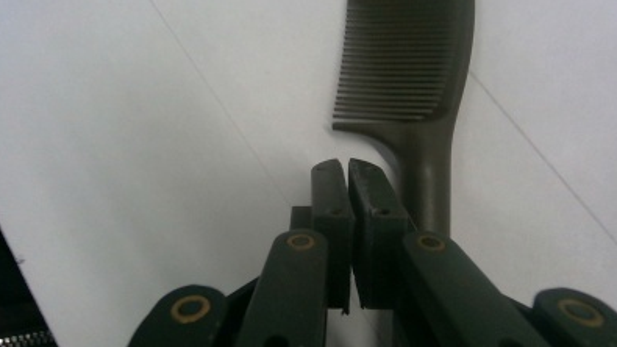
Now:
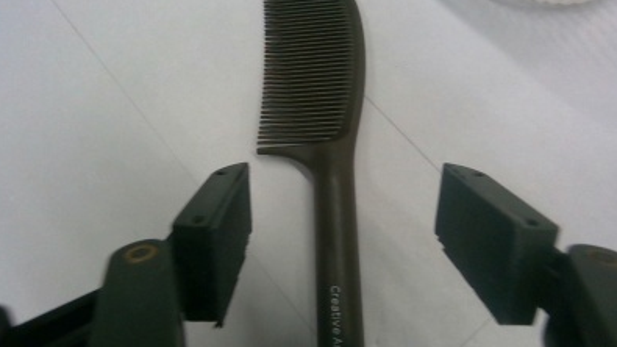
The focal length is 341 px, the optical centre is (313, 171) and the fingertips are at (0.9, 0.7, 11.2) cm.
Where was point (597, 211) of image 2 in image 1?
out of view
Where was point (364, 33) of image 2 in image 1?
out of view
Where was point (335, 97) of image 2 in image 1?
[431, 72]
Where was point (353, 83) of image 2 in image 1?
[454, 60]
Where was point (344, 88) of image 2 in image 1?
[443, 63]
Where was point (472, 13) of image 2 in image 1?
out of view
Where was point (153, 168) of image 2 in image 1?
[209, 134]
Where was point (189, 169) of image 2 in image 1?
[249, 139]
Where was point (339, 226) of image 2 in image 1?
[431, 227]
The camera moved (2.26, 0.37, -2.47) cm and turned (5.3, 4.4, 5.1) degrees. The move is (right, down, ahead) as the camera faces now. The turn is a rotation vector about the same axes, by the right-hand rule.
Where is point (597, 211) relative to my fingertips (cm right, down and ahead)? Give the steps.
In image 1: out of view, so can't triangulate
Estimated depth: about 15.6 cm
Right of the camera: about 13.2 cm
Down from the camera: about 1.9 cm
From the fingertips = (right, down, depth) - fingertips = (13.2, 1.9, 15.6) - (0.9, 0.7, 11.2) = (12.3, 1.2, 4.4) cm
If I closed now, would that point be between the fingertips? no
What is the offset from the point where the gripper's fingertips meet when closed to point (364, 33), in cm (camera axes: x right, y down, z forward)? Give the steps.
In image 1: out of view, so can't triangulate
Estimated depth: about 18.1 cm
Right of the camera = (x - centre x) * depth / focal length = (364 - 313) * 18.1 / 341 = 2.7 cm
Down from the camera = (y - centre y) * depth / focal length = (33 - 171) * 18.1 / 341 = -7.3 cm
From the fingertips = (right, down, depth) - fingertips = (2.7, -7.3, 18.1) - (0.9, 0.7, 11.2) = (1.8, -8.0, 6.9) cm
If I closed now, would that point be between the fingertips? no
